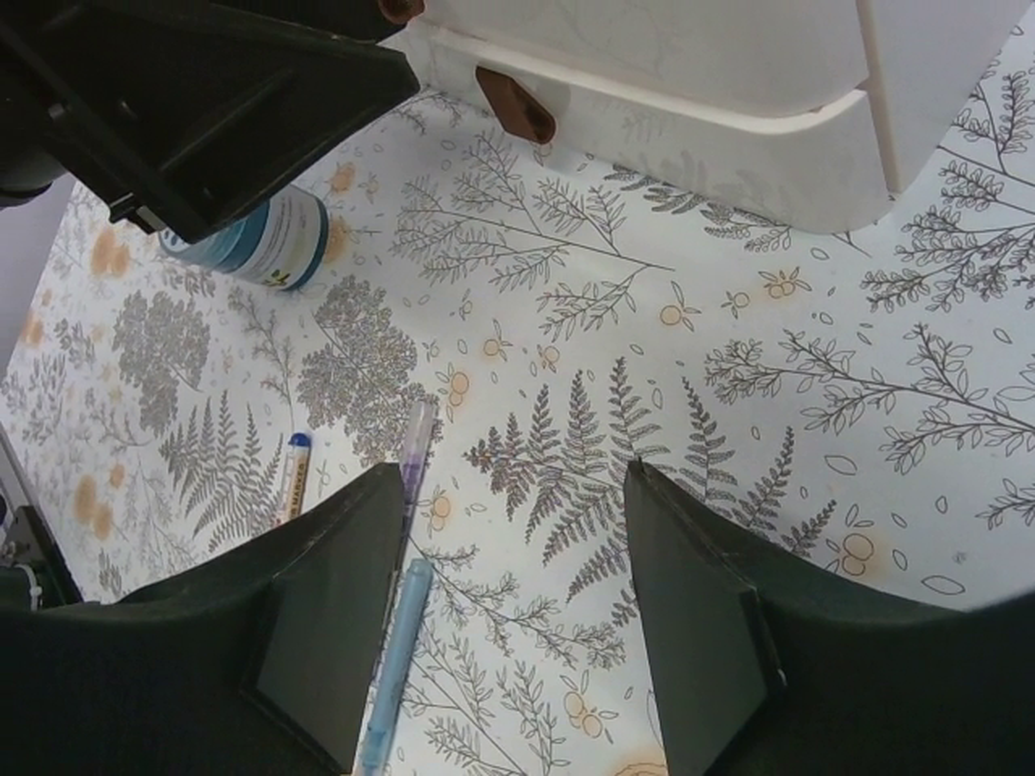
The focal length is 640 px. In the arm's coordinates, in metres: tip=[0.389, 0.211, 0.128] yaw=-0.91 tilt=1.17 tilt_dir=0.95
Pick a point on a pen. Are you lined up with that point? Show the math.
Pen: pixel (375, 750)
Where the gripper would land if lowered straight down: (680, 496)
Gap right in the picture ≈ -0.156 m
Gap up in the picture ≈ -0.116 m
Picture right, in the arm's axes = (cos(yaw), sin(yaw)) = (cos(-0.91), sin(-0.91)) = (0.614, -0.790)
Picture up, in the arm's axes = (-sin(yaw), cos(yaw)) = (0.790, 0.614)
Move = gap right × picture right + gap up × picture up = -0.156 × (0.614, -0.790) + (-0.116) × (0.790, 0.614) = (-0.187, 0.052) m
Target = tip + move = (0.389, 0.211) + (-0.187, 0.052) = (0.202, 0.263) m
Length of the move = √((-0.187)² + 0.052²) = 0.194 m
Lined up (within 0.02 m)? 0.194 ≥ 0.02, so no
